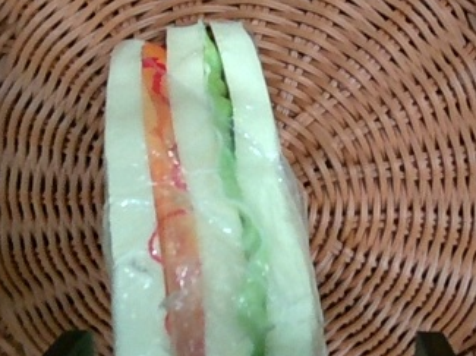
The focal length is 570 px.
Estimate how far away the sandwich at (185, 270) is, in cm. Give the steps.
True size ≈ 5.1 cm
Endpoints: (109, 275), (311, 262)
Size in the image = sqrt((311 - 109)^2 + (275 - 262)^2) = 202 px
Depth = focal length * true size / size in the image = 570 * 5.1 / 202 = 14.4 cm
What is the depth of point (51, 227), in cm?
22.0
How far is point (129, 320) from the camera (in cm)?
13.1
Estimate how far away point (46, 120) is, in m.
0.214
